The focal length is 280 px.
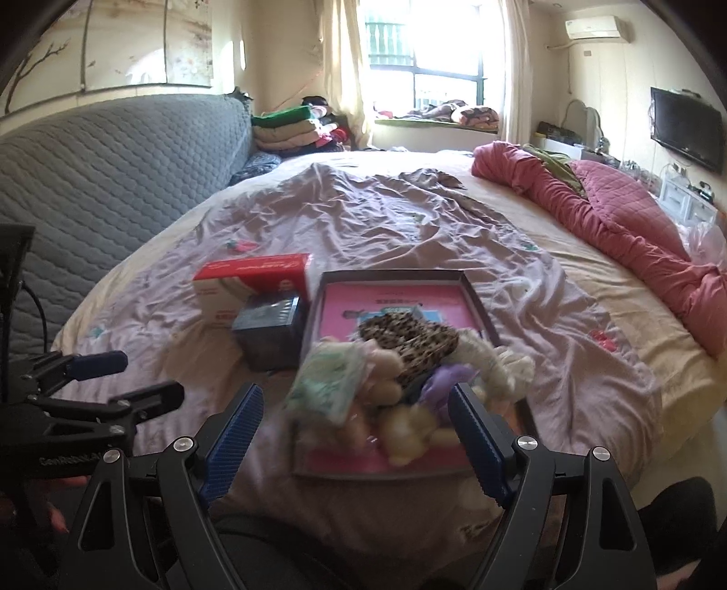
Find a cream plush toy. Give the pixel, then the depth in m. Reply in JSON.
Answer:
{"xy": [409, 431], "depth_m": 0.218}

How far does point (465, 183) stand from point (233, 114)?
1.467 metres

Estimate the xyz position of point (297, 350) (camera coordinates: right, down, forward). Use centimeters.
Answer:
(-7.1, 4.6, 31.8)

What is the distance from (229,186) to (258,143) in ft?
2.210

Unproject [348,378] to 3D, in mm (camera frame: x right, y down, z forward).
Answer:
(-8, 54, 222)

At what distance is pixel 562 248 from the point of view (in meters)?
0.570

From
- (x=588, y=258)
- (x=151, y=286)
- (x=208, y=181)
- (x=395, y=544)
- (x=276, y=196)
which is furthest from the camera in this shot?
(x=208, y=181)

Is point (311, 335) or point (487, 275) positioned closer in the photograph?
point (311, 335)

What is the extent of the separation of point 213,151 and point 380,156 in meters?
0.936

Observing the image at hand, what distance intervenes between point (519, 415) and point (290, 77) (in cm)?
314.6

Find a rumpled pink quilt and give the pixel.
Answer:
[636,227]

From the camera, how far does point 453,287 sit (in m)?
0.429

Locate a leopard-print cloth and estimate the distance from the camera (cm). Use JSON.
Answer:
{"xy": [409, 336], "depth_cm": 28.9}

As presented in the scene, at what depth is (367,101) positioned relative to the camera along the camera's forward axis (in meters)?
2.136

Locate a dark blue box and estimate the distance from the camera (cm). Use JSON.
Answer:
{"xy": [268, 331], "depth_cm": 30.3}

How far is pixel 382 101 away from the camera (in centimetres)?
280.2

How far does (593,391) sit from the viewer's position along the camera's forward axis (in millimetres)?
257

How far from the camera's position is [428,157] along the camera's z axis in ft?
4.862

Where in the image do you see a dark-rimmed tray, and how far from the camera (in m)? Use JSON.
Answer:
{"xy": [391, 273], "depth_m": 0.433}

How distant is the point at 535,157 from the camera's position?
0.836 m

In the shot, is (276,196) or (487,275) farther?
(276,196)

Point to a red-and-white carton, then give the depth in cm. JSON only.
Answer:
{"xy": [246, 282], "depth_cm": 35.6}

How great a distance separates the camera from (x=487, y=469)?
7.2cm
